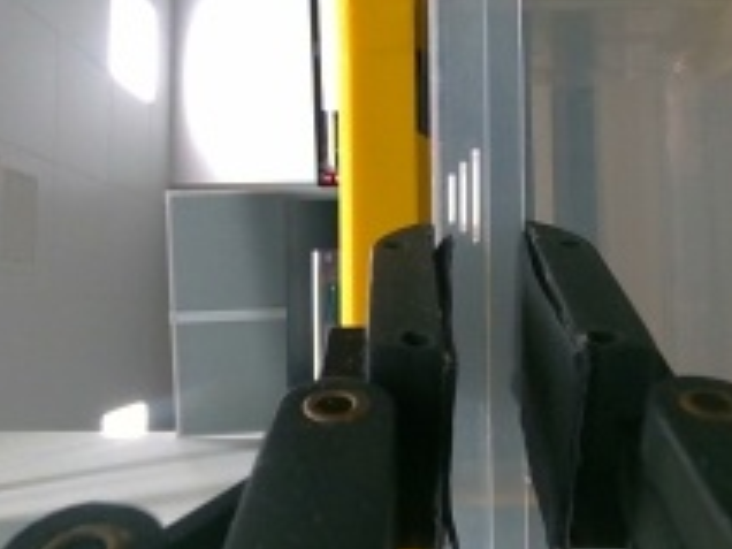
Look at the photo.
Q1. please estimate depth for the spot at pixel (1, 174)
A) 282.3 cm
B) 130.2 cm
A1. A)

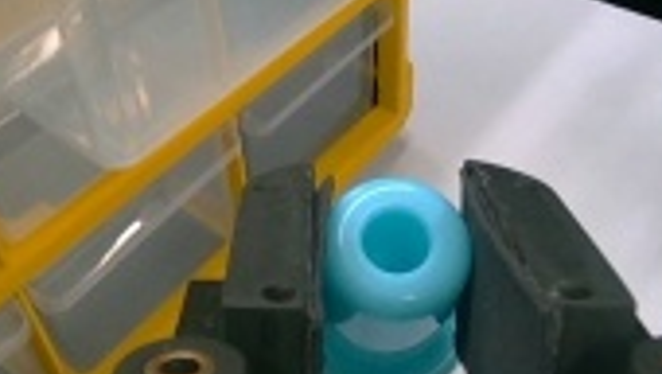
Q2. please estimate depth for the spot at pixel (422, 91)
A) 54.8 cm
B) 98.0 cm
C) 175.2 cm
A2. A)

